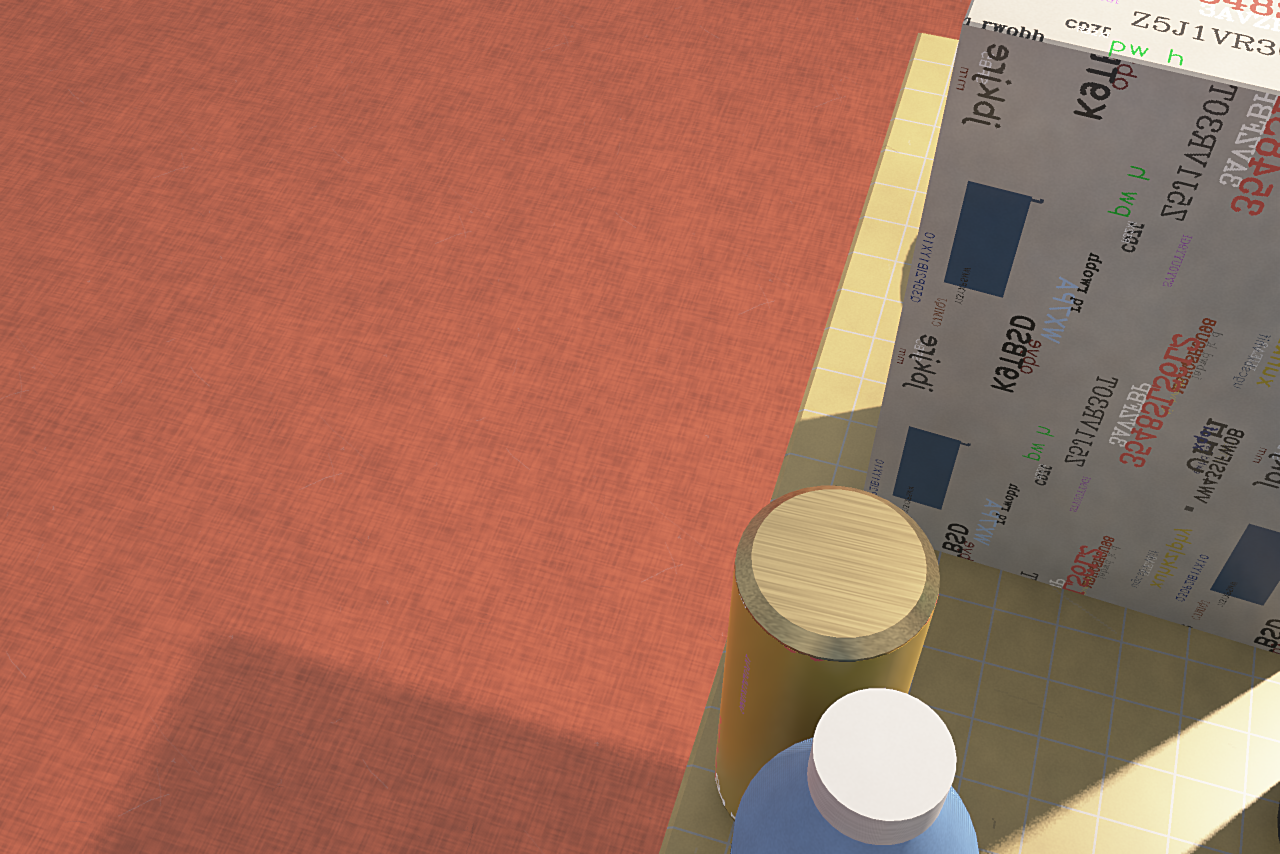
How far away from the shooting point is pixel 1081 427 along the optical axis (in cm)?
46.4

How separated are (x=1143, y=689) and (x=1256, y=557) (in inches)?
2.41

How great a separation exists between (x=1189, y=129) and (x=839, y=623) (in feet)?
0.493

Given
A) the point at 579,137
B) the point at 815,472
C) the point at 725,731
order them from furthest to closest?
the point at 579,137 > the point at 815,472 > the point at 725,731

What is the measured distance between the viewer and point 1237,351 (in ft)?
1.368

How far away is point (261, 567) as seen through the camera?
5.039ft

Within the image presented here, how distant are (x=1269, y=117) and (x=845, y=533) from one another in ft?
0.475

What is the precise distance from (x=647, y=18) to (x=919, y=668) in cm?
170.8

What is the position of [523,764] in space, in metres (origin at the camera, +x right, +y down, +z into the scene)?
(-0.110, 0.320, 1.404)

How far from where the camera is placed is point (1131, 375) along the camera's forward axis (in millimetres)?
439

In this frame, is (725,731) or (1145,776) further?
(1145,776)

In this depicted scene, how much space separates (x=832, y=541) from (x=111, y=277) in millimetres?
1572

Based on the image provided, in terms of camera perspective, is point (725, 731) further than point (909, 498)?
No

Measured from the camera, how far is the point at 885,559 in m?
0.382

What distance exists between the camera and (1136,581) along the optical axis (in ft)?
1.682

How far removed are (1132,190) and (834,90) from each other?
1.657 m

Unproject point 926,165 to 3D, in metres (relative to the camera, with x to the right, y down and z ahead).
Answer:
(0.129, -0.117, 0.666)

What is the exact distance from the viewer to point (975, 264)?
42.8cm

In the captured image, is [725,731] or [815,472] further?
[815,472]

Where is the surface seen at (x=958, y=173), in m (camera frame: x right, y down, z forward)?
(0.087, -0.069, 0.404)

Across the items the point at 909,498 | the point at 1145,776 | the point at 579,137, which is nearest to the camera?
the point at 1145,776

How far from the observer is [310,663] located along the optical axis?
1.468 metres

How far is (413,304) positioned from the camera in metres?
1.758
